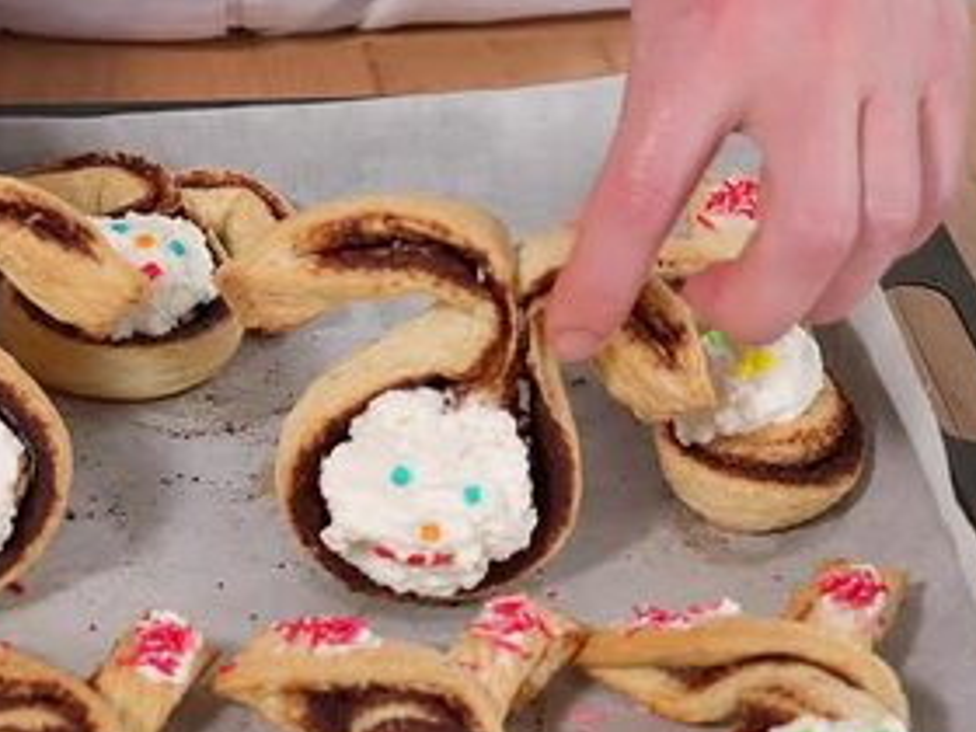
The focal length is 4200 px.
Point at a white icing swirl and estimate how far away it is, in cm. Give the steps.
Location: (430, 493)
Edges: (325, 507), (531, 475)
Span in the image = √((531 − 325)² + (507 − 475)²) = 208 px
True span ≈ 4.6 cm
Distance = focal length × true span ÷ span in the image = 4200 × 4.6 ÷ 208 = 92.9 cm
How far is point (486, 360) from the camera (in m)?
0.949
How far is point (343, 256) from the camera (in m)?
0.953
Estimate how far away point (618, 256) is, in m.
0.906
